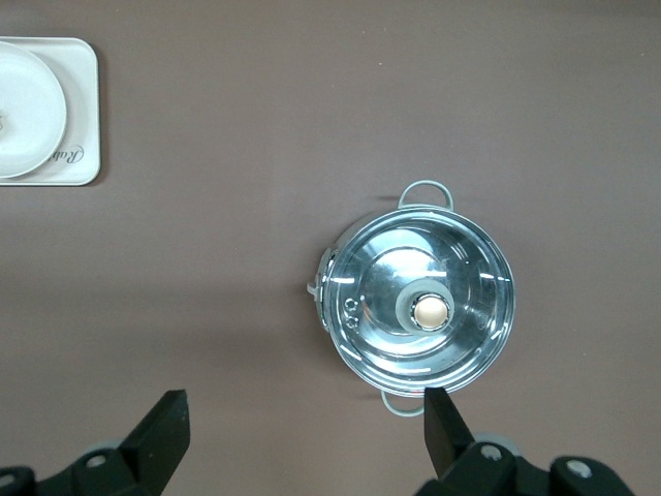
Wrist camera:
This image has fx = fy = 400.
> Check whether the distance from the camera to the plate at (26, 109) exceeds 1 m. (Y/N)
N
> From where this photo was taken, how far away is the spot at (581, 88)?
0.626 m
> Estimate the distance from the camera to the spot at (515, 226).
0.635 m
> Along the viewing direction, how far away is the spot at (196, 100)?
0.614 m
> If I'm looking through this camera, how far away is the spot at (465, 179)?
0.629 m
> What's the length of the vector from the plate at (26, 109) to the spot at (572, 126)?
0.848 m
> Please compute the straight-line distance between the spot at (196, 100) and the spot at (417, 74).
0.345 m
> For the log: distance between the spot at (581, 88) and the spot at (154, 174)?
0.685 m
